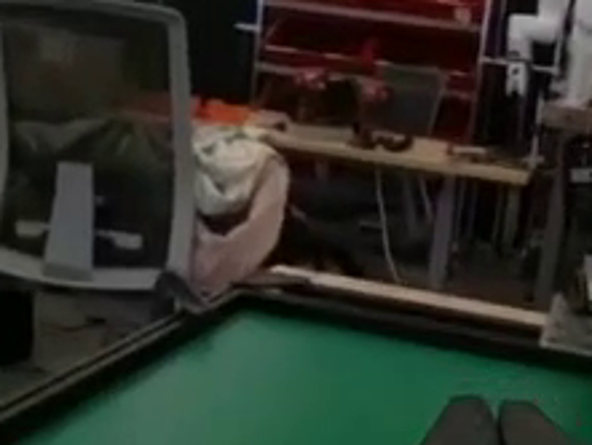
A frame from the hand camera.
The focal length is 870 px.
What's the z-distance of the spot at pixel x=20, y=130 from the camera? Answer: 217 cm
What's the z-distance of the spot at pixel x=475, y=387 from the camera? Answer: 68 cm
What's the z-distance of the spot at pixel x=464, y=62 from the camera? Answer: 367 cm
What's the z-distance of the spot at pixel x=57, y=231 from the camera? Answer: 213 cm
What's the z-distance of the spot at pixel x=196, y=253 from the camera? Answer: 208 cm
What's the z-distance of the spot at pixel x=569, y=41 from the camera? Answer: 236 cm
Find the distance between the spot at pixel x=170, y=226 and the camera. Answer: 209 cm
Please give distance of the spot at pixel x=170, y=226 from the spot at pixel x=196, y=253. Answer: 9 cm
